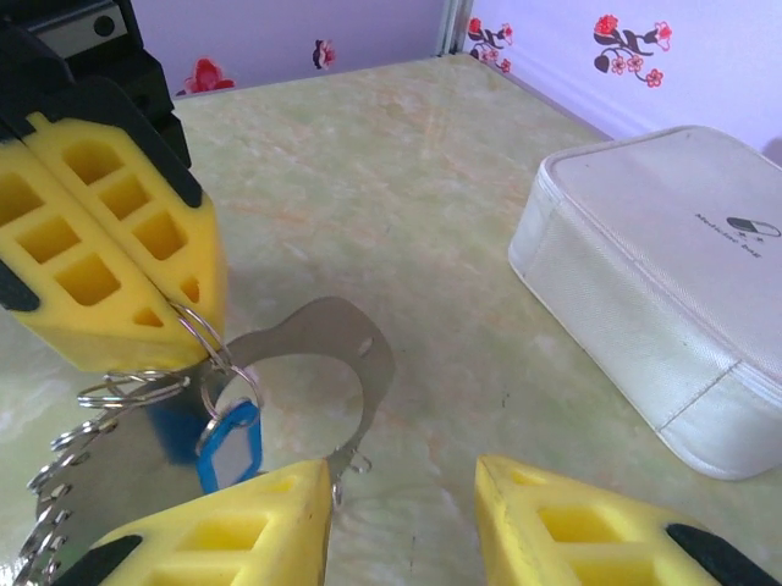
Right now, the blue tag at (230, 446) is 6 centimetres from the gripper tips.
